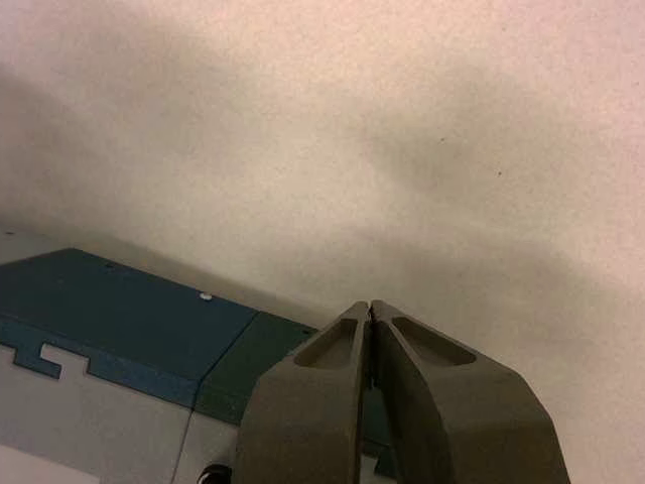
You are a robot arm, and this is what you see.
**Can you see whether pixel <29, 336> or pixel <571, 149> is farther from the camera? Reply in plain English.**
Comparing how far pixel <29, 336> and pixel <571, 149> are from the camera, the farther is pixel <571, 149>.

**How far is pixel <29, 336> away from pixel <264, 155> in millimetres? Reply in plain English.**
The segment joining pixel <29, 336> and pixel <264, 155> has a length of 123 mm.

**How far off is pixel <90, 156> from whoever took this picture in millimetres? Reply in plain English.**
From the viewpoint of this photo, pixel <90, 156> is 231 mm away.

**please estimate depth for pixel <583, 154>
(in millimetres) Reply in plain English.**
From the viewpoint of this photo, pixel <583, 154> is 193 mm away.

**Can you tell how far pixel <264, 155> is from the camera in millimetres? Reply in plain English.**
The camera sees pixel <264, 155> at a depth of 216 mm.

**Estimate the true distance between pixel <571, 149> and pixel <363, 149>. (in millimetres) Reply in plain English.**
From pixel <571, 149> to pixel <363, 149> it is 98 mm.

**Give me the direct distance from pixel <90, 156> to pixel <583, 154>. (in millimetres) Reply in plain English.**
The direct distance between pixel <90, 156> and pixel <583, 154> works out to 246 mm.

